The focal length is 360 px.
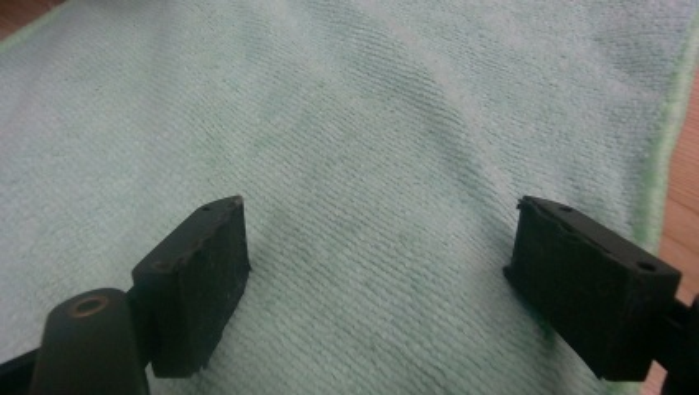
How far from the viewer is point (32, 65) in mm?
147

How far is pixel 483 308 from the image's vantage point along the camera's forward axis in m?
0.097

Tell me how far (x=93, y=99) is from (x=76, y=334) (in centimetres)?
12.0

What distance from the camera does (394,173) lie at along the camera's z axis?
0.119 m

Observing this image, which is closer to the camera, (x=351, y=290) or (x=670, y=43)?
(x=351, y=290)

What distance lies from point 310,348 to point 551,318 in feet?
0.190

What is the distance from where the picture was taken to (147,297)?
60 millimetres

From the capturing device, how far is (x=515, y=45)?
0.494 feet

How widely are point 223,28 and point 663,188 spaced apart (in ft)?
0.584

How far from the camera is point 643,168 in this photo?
0.391 ft

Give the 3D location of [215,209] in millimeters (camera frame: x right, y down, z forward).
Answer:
(-30, 3, 80)

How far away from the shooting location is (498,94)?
0.448ft

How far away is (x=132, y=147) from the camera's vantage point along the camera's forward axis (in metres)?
0.125

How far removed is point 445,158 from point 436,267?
0.039 meters

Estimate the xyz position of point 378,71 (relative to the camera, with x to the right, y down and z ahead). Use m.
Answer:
(0.012, -0.050, 0.143)

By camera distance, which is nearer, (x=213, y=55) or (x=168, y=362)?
(x=168, y=362)

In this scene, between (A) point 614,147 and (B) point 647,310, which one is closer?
(B) point 647,310
